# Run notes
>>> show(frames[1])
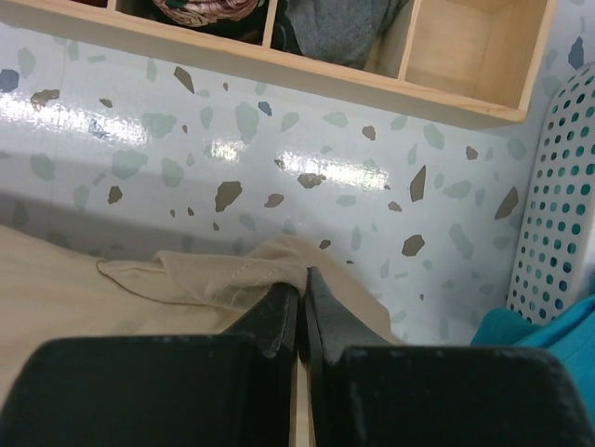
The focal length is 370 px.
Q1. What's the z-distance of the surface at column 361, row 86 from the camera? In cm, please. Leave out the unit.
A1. 20.1

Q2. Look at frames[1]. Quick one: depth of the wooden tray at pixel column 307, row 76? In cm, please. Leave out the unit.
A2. 20.5

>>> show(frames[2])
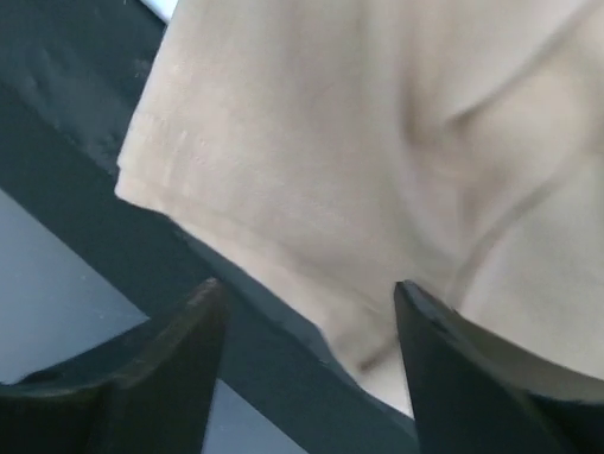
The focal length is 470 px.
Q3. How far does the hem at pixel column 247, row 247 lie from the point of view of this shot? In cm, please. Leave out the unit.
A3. 18.4

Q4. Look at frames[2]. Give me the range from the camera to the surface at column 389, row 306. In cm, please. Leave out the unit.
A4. 17.3

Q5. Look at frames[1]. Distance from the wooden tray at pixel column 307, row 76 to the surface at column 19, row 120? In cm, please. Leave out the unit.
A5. 18.2

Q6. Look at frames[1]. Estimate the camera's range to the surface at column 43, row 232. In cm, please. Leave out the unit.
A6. 23.9

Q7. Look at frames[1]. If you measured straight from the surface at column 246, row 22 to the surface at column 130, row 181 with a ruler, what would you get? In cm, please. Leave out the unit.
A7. 12.5

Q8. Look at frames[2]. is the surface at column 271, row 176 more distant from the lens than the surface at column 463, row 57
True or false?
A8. True.

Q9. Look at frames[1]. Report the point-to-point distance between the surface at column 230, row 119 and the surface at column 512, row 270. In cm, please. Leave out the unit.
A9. 23.6

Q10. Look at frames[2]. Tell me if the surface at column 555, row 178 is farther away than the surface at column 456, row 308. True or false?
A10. False.

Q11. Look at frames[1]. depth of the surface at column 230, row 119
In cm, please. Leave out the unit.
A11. 24.1

